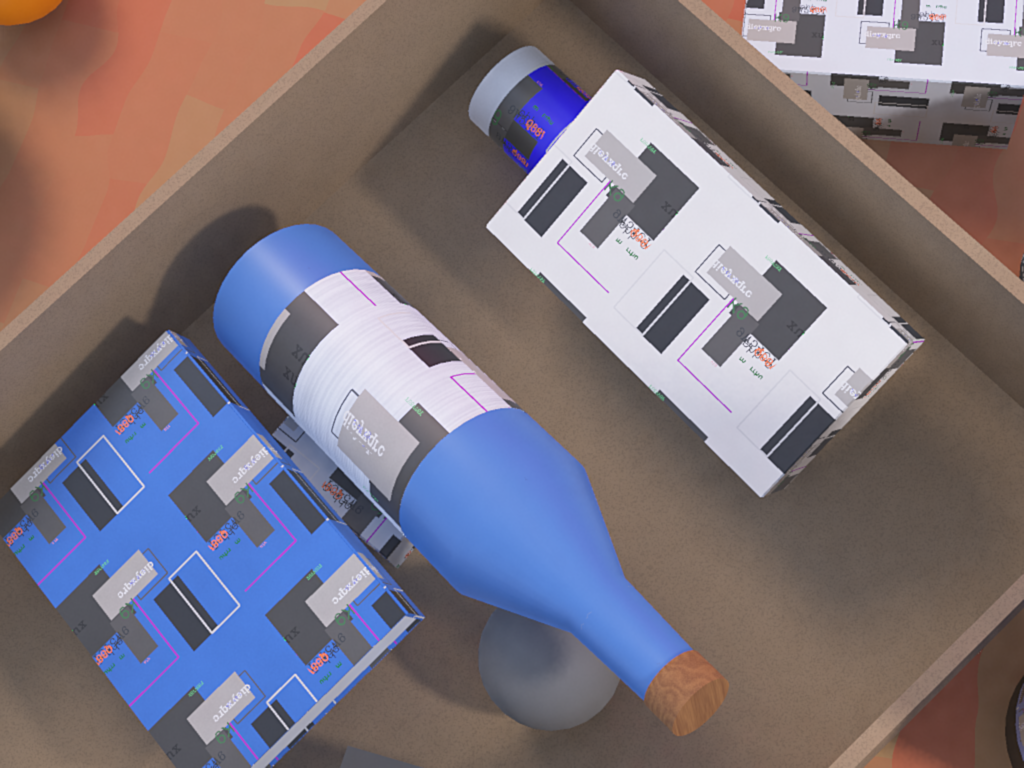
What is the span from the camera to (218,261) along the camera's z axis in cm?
93.2

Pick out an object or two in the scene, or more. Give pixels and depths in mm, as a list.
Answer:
- box (702,283): 842 mm
- ball (541,673): 823 mm

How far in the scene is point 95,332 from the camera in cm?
89.4

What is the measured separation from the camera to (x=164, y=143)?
0.995 meters

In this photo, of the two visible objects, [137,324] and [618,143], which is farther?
[137,324]

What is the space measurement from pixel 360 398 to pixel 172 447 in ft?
0.360

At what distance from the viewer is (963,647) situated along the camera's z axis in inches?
29.53

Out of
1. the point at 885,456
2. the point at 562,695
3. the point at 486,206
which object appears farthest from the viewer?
the point at 486,206

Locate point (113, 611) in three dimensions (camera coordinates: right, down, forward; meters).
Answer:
(-0.184, 0.105, 0.856)

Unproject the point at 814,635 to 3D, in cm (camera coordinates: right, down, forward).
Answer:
(14.3, 11.9, 87.5)

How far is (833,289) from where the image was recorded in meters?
0.819

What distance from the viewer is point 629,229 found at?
2.801 feet

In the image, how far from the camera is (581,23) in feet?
3.211

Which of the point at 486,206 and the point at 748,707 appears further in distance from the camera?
the point at 486,206

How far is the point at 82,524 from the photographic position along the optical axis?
87.0 centimetres

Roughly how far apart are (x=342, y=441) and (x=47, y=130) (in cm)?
30.7

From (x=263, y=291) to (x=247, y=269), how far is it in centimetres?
1.6

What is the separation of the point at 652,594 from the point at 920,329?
0.185m
